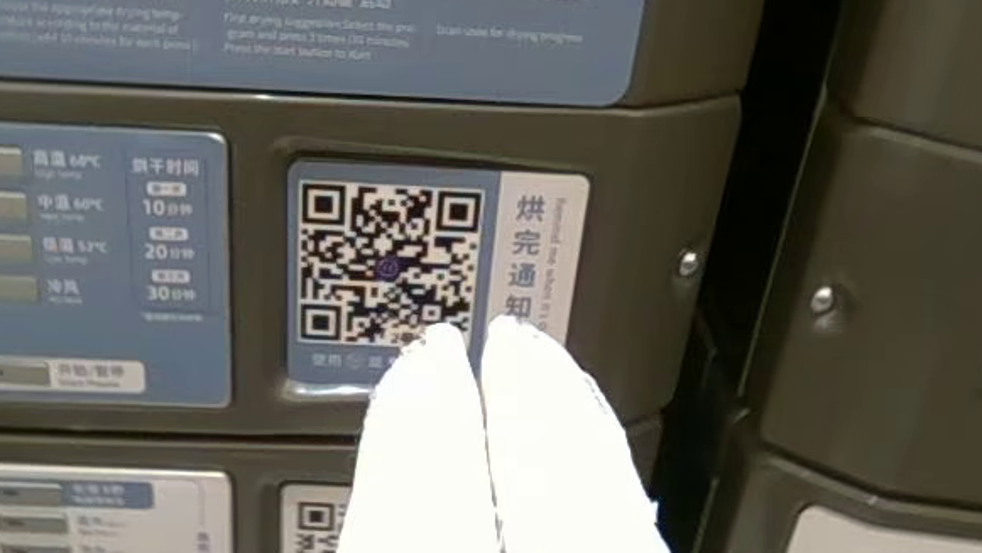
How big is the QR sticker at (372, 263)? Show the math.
Real size ~ 6.2 cm
Edge pixels: (297, 260), (478, 269)
Size in pixels = sqrt((478 - 297)**2 + (269 - 260)**2) = 181 px
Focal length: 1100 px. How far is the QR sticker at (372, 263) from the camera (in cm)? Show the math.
Distance = focal length * real size / size in pixels = 1100 * 6.2 / 181 = 37.7 cm
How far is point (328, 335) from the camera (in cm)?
39.0
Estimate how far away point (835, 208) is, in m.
0.373
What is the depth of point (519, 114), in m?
0.348
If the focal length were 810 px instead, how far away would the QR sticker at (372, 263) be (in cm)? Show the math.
Distance = focal length * real size / size in pixels = 810 * 6.2 / 181 = 27.7 cm
